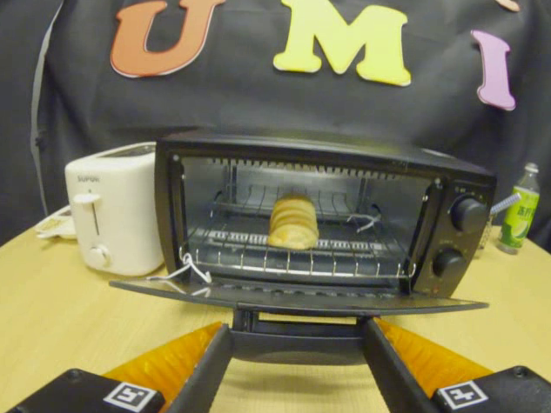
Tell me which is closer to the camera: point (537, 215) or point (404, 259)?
point (404, 259)

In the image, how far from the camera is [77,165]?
26.9 cm

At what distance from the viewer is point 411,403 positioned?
6.6 cm

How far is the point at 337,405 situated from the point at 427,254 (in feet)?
0.591

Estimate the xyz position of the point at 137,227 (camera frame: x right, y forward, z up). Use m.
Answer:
(-0.154, 0.292, -0.024)

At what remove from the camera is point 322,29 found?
0.575m

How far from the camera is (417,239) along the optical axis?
250 mm

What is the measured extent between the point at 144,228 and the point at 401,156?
27.5 cm

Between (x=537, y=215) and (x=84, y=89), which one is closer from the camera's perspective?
(x=84, y=89)

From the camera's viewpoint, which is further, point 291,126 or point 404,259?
point 291,126

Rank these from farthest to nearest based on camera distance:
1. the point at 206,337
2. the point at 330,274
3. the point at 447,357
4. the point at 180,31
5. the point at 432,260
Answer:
the point at 180,31 > the point at 330,274 > the point at 432,260 > the point at 206,337 > the point at 447,357

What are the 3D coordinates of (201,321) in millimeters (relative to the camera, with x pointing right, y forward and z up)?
(-74, 252, -127)

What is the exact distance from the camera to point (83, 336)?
204 millimetres

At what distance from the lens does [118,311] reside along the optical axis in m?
0.248

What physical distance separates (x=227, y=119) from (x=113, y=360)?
571mm

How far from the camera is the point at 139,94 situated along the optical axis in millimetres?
598

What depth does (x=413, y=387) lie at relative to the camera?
7.1cm

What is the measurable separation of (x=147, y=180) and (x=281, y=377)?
256 millimetres

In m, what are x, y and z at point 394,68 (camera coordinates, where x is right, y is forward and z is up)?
(0.284, 0.584, 0.400)

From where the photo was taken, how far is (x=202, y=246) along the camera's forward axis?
301 mm

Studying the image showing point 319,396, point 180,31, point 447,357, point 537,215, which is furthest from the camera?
point 537,215

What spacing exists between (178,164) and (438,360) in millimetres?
242

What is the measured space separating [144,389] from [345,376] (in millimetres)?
184
